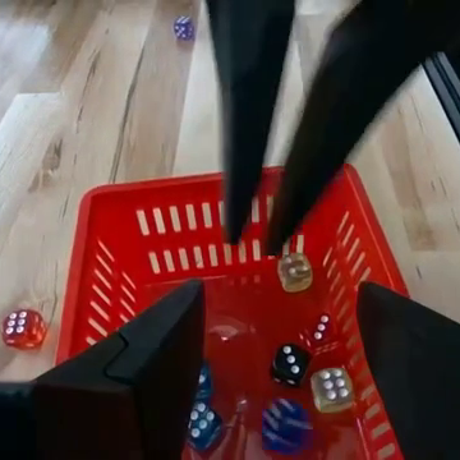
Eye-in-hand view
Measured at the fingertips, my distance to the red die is 5.2 in.
